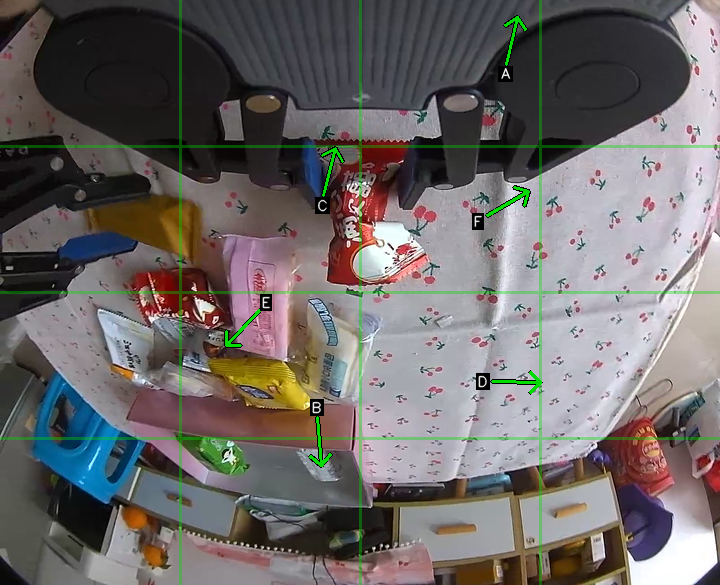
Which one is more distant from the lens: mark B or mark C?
Mark B.
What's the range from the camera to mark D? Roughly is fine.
25 cm.
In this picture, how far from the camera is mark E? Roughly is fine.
23 cm.
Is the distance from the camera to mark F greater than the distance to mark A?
Yes.
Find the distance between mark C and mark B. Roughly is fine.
30 cm.
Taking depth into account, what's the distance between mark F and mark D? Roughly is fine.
18 cm.
